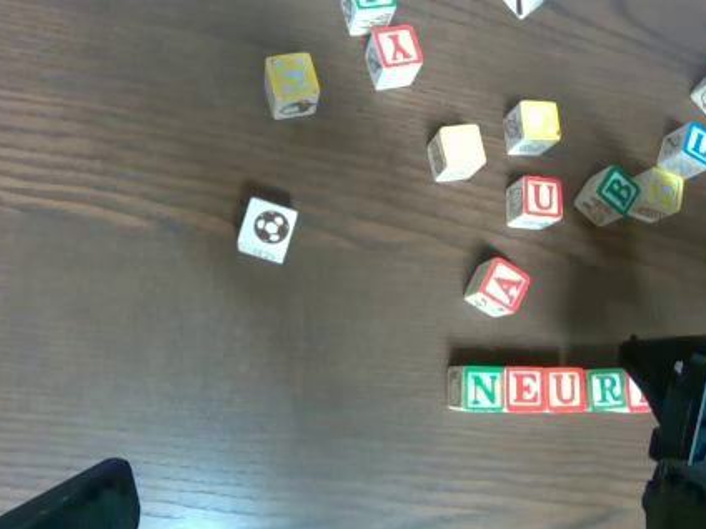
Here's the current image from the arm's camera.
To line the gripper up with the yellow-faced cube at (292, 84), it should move 6.3 cm left and 4.4 cm up.
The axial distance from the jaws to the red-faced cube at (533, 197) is 31.1 cm.
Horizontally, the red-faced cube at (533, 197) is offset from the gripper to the right.
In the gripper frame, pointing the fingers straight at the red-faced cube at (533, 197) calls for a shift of 10.5 cm right and 3.2 cm down.
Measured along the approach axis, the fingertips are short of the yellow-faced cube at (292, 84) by 31.1 cm.
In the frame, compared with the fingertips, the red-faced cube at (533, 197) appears higher.
